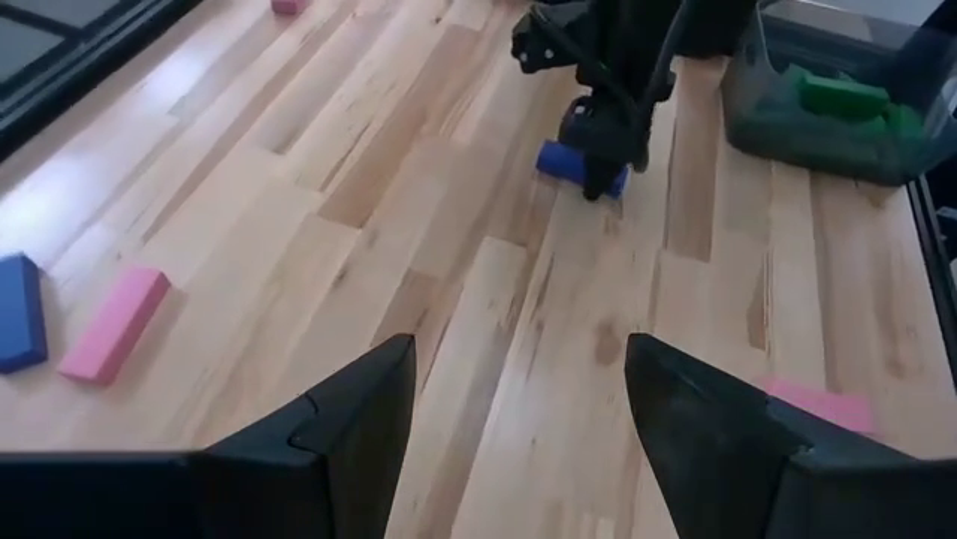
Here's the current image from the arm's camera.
Needed: the hand-frame displacement taking the fingertips to the blue block at (559, 162). Report lengths in centimetres.
5.5 right / 0.4 up / 32.1 forward
Forward distance along the tool axis, fingertips to the pink block at (94, 360) (centimetres)? Leave out the unit.
15.0
What two moves in the plane perpendicular to the gripper's axis would put the TCP in line with the pink block at (94, 360) (centimetres)?
23.8 left / 8.8 down
